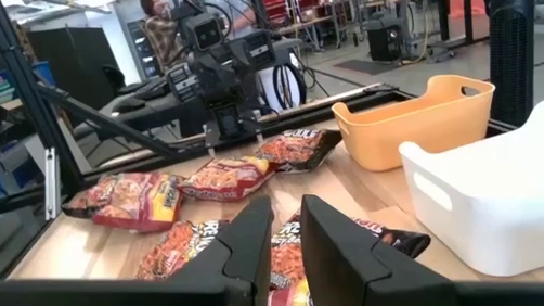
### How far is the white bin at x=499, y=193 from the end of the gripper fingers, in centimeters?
22.7

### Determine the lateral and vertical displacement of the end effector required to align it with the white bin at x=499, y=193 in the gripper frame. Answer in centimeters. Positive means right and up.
[17.1, -6.4]

